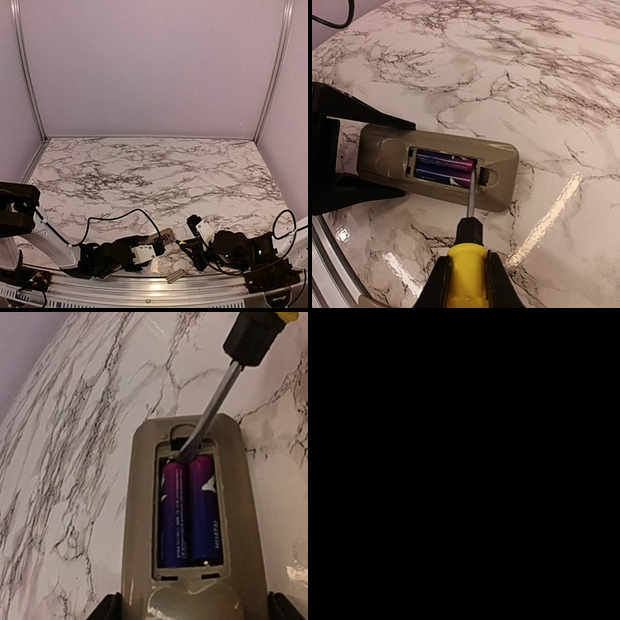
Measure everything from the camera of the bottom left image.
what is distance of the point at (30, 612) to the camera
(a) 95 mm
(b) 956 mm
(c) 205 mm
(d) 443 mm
c
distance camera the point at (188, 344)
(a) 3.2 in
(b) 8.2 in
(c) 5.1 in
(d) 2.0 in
b
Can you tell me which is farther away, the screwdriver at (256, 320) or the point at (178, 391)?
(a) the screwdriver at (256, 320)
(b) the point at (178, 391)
b
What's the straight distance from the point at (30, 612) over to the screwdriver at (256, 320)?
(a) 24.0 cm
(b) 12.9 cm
a
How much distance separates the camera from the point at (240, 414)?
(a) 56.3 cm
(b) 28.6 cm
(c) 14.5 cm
c
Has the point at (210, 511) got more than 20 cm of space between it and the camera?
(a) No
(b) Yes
a
